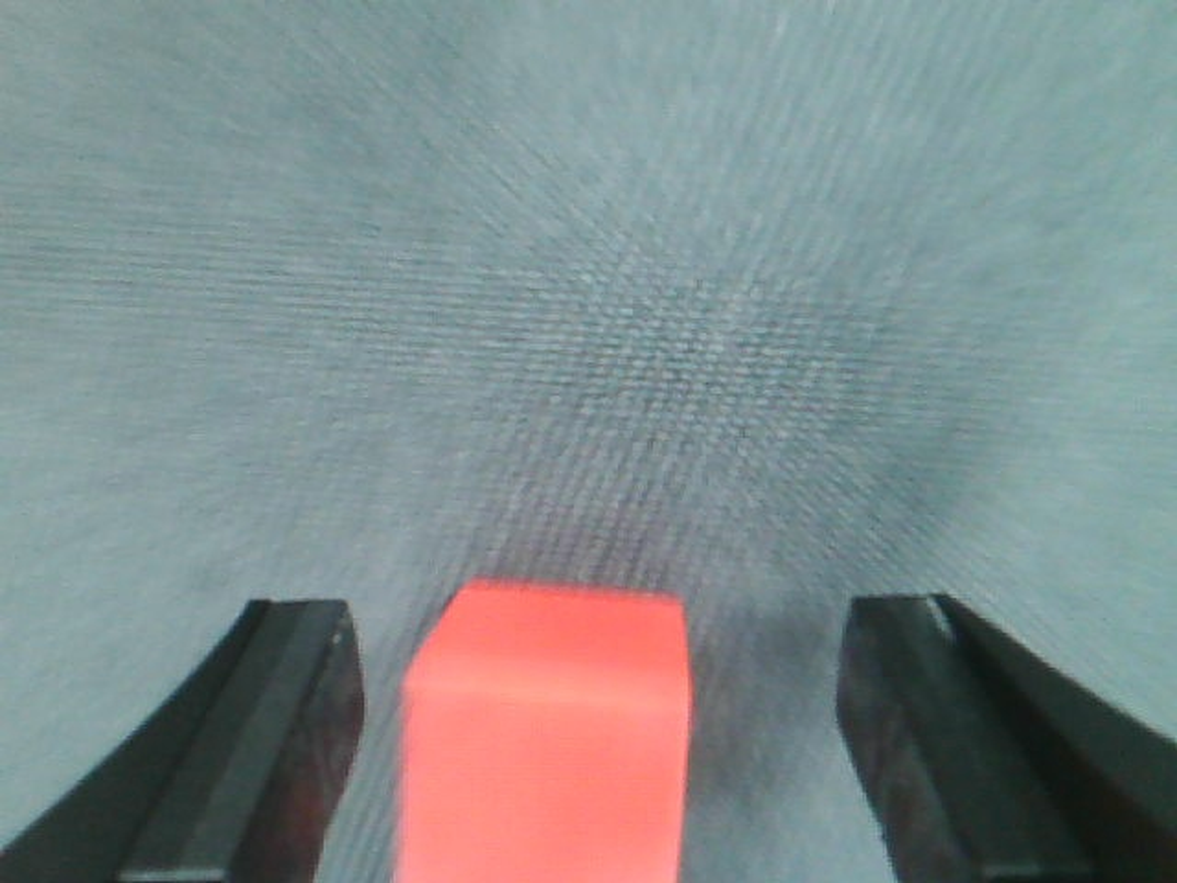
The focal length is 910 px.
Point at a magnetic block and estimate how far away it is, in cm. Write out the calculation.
Location: (548, 690)
Opposite edges: (403, 729), (686, 742)
Size in the image = √((686 − 403)² + (742 − 729)²) = 283 px
Actual size ≈ 3.5 cm
Depth = focal length × actual size ÷ size in the image = 910 × 3.5 ÷ 283 = 11.3 cm
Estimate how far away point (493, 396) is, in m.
0.139
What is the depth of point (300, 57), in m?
0.134
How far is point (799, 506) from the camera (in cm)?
13.9
